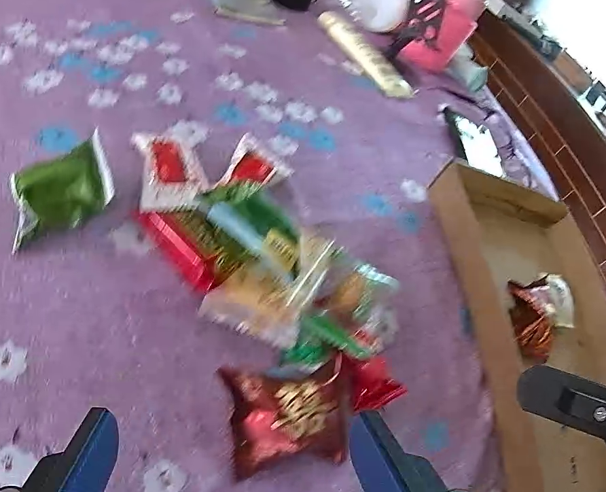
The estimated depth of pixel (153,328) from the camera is 18.2 centimeters.
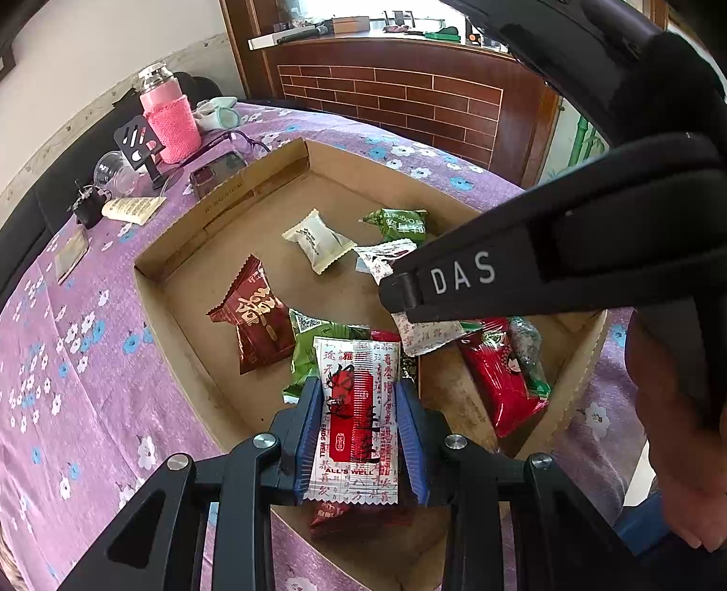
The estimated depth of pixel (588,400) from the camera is 14.4 centimeters.
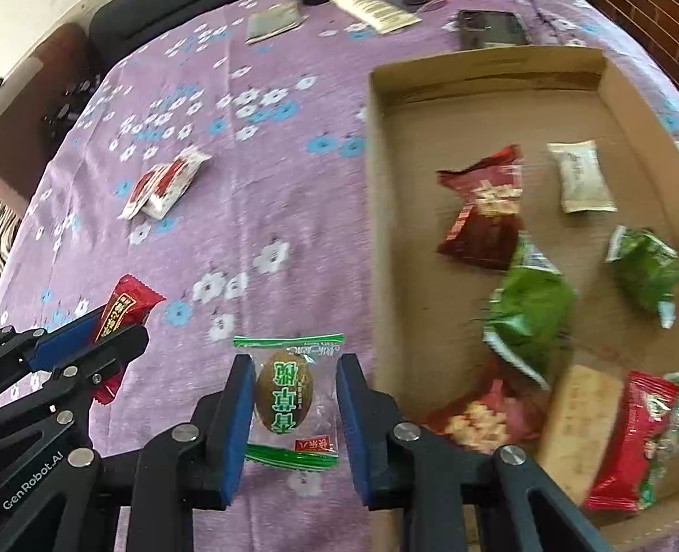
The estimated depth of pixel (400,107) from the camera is 25.2 centimeters.
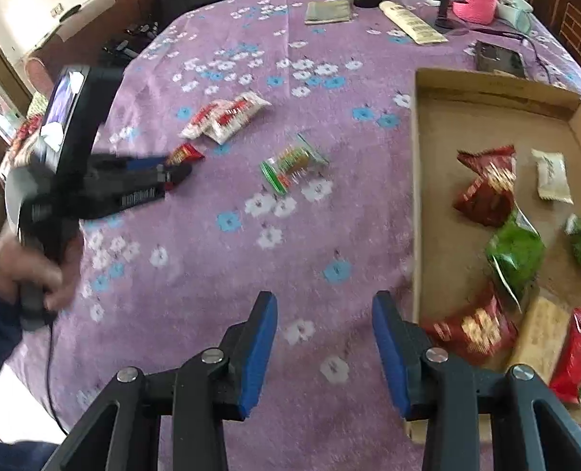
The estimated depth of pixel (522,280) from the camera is 14.0 centimeters.
